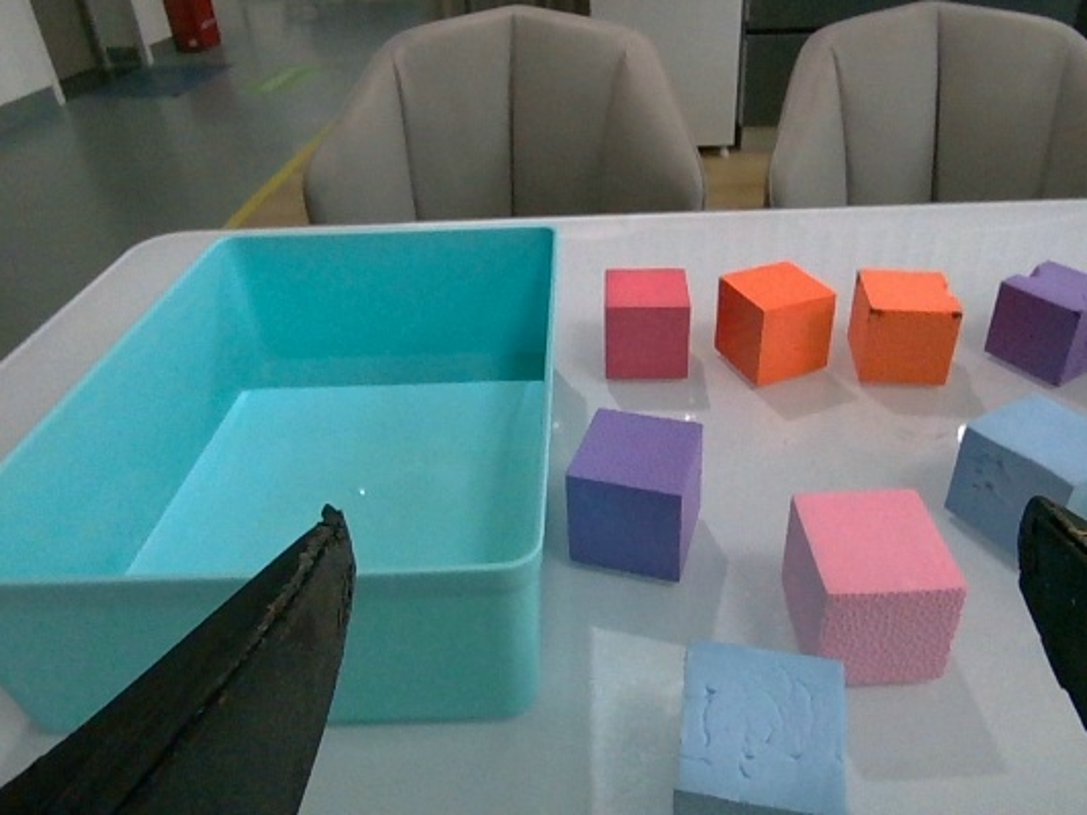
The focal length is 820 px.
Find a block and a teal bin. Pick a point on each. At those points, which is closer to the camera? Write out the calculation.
Block: pixel (873, 584), depth ≈ 33.7 cm
Teal bin: pixel (365, 373), depth ≈ 60.2 cm
Comparison: 33.7 < 60.2
Closer: block
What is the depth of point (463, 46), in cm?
103.8
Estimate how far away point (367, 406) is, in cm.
57.1
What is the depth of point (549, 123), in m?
1.04
